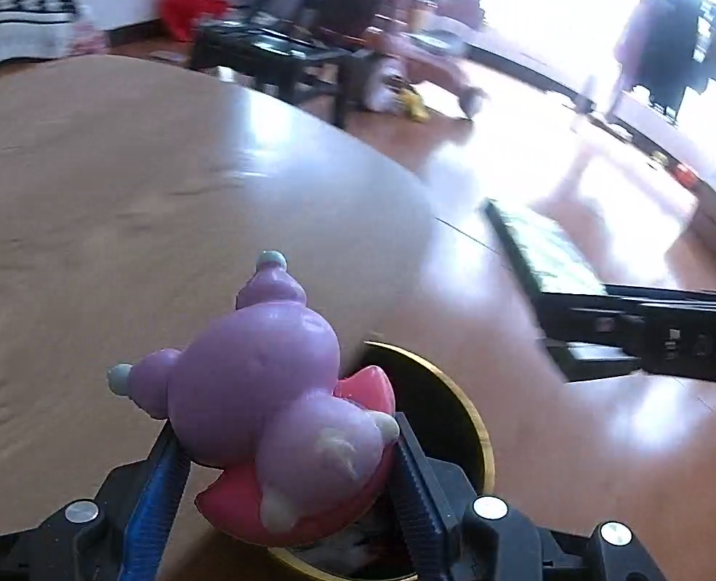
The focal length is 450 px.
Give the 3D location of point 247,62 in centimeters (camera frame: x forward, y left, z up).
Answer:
(109.1, 28.0, 63.6)

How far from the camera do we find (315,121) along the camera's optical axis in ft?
1.23

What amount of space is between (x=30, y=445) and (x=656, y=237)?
2.04 m

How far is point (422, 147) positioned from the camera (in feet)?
4.70

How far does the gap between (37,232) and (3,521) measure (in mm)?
168

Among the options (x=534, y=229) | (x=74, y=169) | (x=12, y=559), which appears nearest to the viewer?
(x=12, y=559)

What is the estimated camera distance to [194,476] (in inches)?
5.24

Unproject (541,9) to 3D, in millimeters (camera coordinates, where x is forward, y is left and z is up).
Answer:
(2450, -1347, 1913)

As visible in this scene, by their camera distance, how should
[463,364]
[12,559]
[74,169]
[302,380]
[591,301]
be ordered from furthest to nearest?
[463,364], [74,169], [591,301], [302,380], [12,559]

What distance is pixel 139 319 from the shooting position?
0.617 ft

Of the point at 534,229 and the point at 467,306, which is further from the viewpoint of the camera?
the point at 467,306

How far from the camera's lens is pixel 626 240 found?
4.730 feet

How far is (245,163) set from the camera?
30.0 centimetres

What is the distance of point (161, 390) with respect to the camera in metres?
0.10

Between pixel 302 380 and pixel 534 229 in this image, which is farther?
pixel 534 229

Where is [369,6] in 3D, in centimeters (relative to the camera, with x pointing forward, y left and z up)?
(129.9, -7.9, 96.0)

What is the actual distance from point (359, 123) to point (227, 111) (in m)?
1.18

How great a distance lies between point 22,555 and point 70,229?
0.21m

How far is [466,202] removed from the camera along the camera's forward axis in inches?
48.85

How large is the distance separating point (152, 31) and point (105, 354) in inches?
91.74

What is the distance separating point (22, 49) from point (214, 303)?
1083 millimetres

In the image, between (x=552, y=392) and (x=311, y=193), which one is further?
(x=552, y=392)

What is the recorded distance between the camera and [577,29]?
2.39 meters
